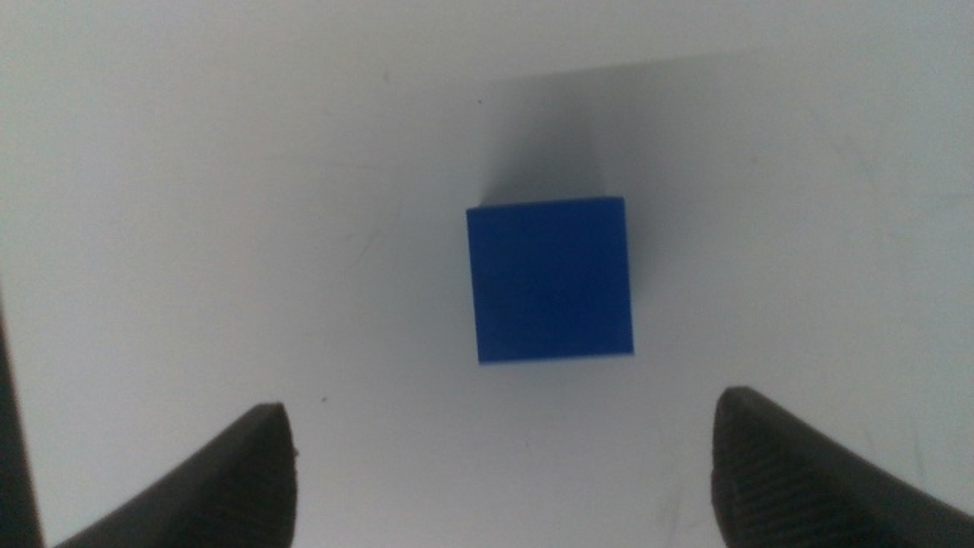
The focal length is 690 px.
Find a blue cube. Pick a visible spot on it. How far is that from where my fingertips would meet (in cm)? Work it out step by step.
Where the fingertips would meet: at (509, 453), depth ≈ 11.9 cm
Blue cube: at (551, 282), depth ≈ 19.9 cm
Ahead = object depth - fingertip depth = 19.9 - 11.9 = 8.0 cm
Right of the fingertips ≈ 1.5 cm
Down from the fingertips ≈ -2.9 cm
Distance = √(ahead² + right² + down²) = √(8.0² + 1.5² + (-2.9)²) = 8.6 cm
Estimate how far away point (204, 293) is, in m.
0.254
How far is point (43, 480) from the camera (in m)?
0.263
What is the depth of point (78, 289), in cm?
25.6
